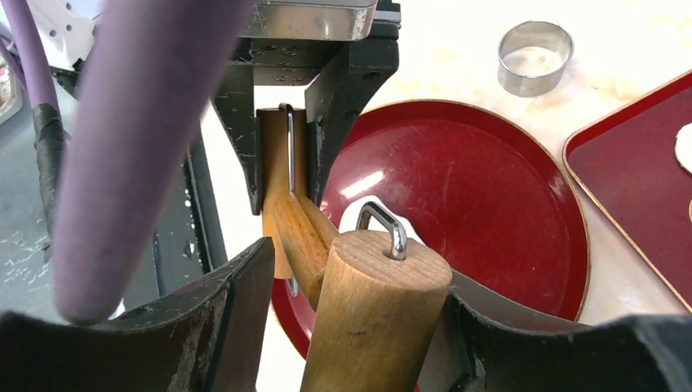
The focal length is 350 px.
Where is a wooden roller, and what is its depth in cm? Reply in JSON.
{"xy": [385, 293], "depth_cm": 8.3}
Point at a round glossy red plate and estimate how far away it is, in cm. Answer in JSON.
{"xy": [457, 171], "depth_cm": 36.5}
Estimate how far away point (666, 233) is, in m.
0.293
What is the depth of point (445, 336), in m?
0.084
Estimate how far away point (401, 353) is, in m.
0.089
